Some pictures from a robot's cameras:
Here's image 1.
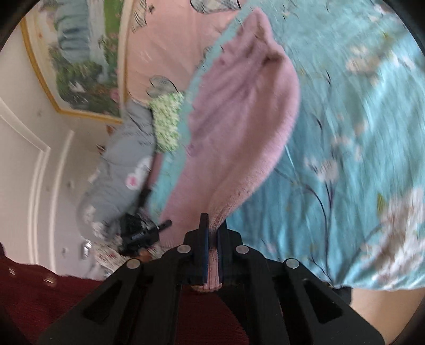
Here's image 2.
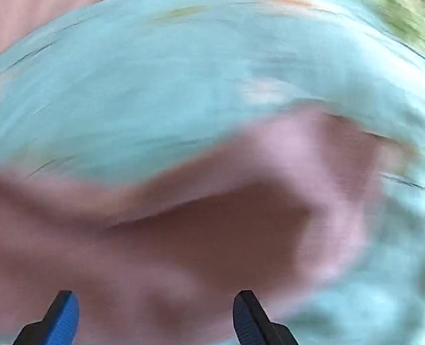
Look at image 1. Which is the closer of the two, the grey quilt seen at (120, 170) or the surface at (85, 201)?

The surface at (85, 201)

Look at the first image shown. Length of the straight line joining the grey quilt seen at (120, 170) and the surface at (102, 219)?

292 mm

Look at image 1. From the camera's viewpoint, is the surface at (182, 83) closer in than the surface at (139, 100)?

Yes

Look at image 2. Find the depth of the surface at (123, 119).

243 mm

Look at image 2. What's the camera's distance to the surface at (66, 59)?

288 mm

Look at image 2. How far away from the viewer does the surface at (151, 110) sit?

249 mm

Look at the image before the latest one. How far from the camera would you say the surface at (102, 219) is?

542 mm

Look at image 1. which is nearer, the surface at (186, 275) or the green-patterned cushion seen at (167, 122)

The surface at (186, 275)

